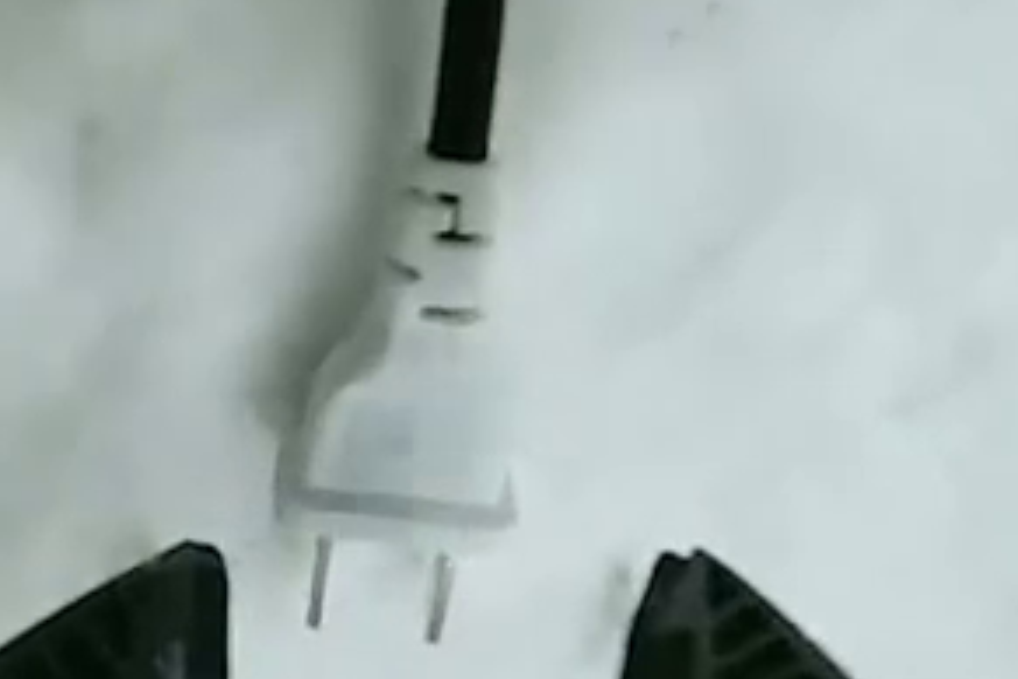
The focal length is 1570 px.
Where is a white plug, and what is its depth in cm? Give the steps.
Pixel: (397, 460)
Edge pixels: (309, 406), (501, 392)
Size in the image = √((501 − 309)² + (406 − 392)²) = 193 px
Actual size ≈ 1.9 cm
Distance = focal length × actual size ÷ size in the image = 1570 × 1.9 ÷ 193 = 15.5 cm
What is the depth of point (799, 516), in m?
0.165
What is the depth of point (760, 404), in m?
0.159
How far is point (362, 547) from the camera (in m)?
0.170
